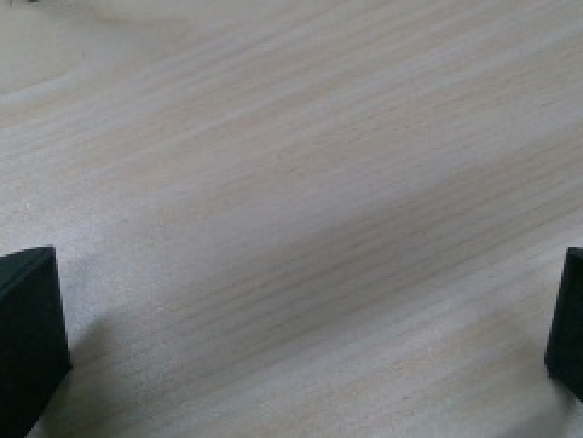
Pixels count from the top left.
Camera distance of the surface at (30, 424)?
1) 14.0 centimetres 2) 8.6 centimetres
2
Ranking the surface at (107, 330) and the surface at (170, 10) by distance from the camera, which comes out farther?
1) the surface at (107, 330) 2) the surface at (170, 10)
2
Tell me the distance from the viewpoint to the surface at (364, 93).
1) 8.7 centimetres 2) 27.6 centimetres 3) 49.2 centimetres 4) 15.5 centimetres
4
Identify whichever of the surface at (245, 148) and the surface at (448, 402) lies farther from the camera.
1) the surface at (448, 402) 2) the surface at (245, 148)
2
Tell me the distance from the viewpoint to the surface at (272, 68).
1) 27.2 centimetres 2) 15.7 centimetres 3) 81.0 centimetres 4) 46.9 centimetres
2
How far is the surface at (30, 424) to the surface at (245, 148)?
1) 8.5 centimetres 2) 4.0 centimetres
1
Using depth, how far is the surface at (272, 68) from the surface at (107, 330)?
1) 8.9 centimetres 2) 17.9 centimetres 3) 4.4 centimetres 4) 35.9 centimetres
1
